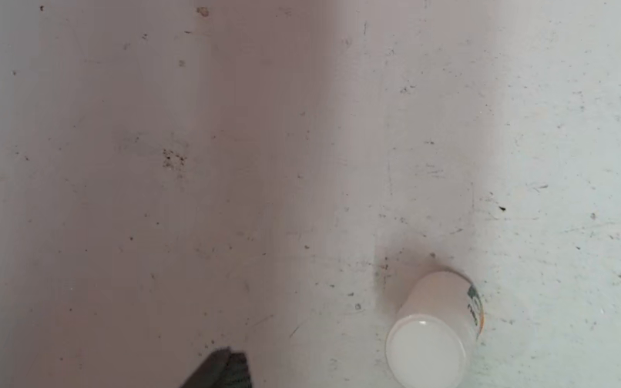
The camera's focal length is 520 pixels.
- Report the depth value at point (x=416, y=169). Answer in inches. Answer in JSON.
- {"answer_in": 8.6}
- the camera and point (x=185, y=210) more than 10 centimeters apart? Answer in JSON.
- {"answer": true}
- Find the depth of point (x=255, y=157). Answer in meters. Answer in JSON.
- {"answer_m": 0.254}
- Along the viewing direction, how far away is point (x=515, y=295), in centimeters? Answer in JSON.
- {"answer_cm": 21.3}
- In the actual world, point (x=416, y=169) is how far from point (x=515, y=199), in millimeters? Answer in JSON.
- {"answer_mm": 43}
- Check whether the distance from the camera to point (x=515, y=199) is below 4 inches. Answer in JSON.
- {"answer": false}
